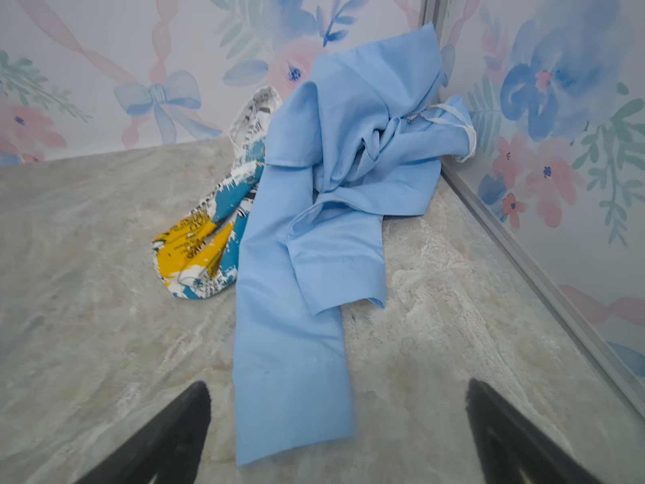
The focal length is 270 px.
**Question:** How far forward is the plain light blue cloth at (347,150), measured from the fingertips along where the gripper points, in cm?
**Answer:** 26.2 cm

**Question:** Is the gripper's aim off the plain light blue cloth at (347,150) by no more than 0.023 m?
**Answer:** no

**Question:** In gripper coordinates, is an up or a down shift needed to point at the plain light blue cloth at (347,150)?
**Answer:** up

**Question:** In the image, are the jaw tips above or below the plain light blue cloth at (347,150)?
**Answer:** below

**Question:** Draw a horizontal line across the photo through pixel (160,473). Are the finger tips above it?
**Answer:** yes

